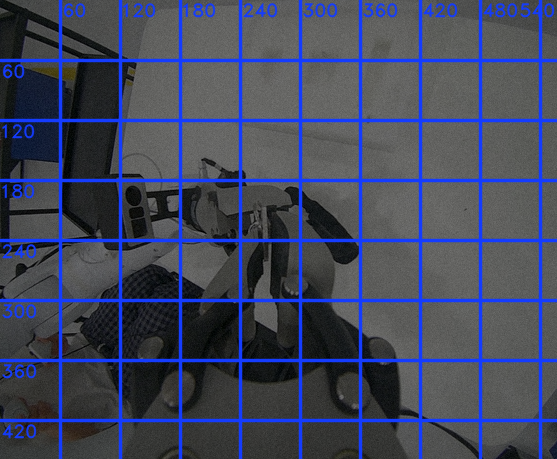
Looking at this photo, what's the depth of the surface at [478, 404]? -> 13.4 inches.
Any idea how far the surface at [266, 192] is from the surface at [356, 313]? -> 12.4 inches.
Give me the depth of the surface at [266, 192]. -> 8.0 inches.
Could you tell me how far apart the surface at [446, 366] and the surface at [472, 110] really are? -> 15.5 inches.
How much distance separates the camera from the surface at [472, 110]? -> 12.4 inches.
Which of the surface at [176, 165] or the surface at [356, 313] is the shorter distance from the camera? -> The surface at [356, 313].
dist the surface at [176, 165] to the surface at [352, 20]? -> 17.4 inches.
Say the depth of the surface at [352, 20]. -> 13.2 inches.
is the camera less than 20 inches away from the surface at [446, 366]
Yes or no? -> Yes.
